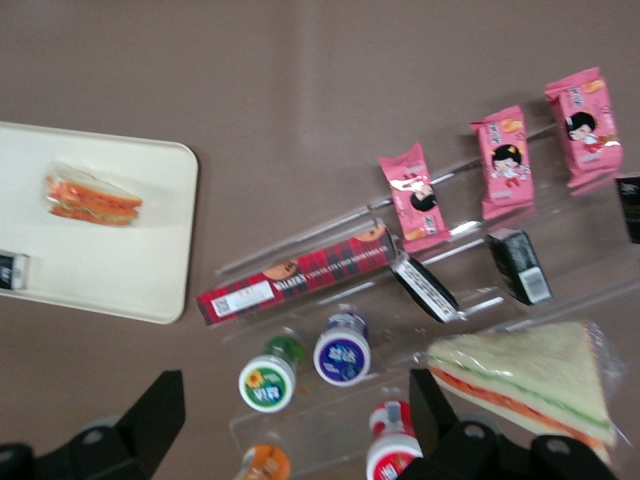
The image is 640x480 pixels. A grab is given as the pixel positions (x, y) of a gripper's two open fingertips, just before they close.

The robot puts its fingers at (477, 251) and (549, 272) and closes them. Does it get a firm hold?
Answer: Yes

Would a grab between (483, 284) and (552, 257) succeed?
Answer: Yes

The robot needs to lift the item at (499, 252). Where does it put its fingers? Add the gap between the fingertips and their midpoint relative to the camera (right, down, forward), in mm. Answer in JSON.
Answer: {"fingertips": [[492, 277], [540, 257]], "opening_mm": 52, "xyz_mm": [200, 28, 400]}

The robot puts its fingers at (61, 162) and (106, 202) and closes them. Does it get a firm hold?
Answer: No

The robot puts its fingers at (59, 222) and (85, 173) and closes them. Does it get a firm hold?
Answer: Yes

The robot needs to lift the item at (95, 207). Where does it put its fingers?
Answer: [[68, 223], [75, 174]]

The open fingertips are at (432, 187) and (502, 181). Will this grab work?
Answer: No

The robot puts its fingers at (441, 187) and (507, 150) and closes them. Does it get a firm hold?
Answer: No

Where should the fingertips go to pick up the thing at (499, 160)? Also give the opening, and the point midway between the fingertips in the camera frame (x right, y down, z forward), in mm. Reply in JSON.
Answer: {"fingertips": [[465, 182], [531, 142]], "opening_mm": 90, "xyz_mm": [212, -95, 467]}

